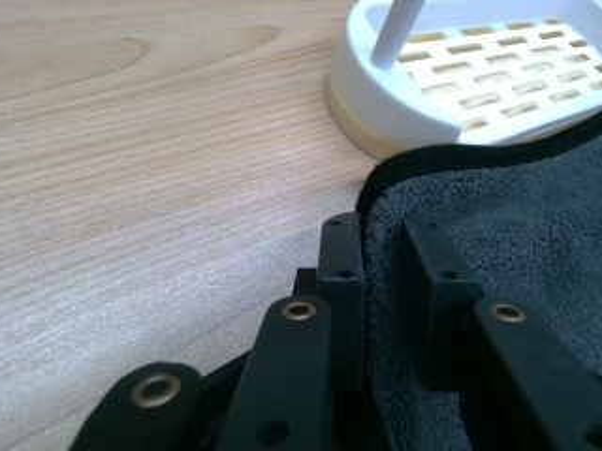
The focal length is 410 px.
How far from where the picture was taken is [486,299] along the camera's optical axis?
7.0 centimetres

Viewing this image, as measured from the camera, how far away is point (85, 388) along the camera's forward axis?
8.8 cm

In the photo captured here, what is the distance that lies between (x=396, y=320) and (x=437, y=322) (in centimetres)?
1.7

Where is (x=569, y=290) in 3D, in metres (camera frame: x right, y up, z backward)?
(0.074, -0.018, -0.106)

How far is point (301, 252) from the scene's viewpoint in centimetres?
11.4

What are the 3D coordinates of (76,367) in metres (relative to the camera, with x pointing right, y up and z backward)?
(-0.047, -0.030, -0.089)

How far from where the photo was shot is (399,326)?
88 millimetres

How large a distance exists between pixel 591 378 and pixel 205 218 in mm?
92

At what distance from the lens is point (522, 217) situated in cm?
12.1

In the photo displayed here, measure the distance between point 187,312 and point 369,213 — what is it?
5.1 cm

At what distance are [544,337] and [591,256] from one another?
3.11 inches

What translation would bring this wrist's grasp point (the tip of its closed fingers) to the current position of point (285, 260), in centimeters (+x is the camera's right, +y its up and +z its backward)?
(-2.4, -0.7, -0.1)

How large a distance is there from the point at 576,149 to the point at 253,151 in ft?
0.42

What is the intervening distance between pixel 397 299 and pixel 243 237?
45 mm

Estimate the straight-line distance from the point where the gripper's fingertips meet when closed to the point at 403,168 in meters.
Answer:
0.02

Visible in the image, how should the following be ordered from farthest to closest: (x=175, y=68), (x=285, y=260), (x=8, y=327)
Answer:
1. (x=175, y=68)
2. (x=285, y=260)
3. (x=8, y=327)

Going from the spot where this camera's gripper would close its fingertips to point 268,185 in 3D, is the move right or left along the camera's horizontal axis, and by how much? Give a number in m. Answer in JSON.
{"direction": "left", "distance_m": 0.030}

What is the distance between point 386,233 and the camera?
10.1cm

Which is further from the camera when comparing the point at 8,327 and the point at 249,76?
the point at 249,76

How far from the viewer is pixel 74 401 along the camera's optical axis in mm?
86

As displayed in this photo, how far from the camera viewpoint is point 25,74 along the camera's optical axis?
126 mm

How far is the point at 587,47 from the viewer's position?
0.19 m

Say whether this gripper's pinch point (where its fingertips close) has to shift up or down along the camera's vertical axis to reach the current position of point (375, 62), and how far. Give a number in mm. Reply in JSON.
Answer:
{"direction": "up", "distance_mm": 50}

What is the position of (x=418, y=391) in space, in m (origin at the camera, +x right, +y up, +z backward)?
(0.024, -0.034, -0.082)

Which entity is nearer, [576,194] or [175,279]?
[175,279]

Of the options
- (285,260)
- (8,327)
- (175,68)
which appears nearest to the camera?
(8,327)

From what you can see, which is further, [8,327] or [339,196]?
[339,196]
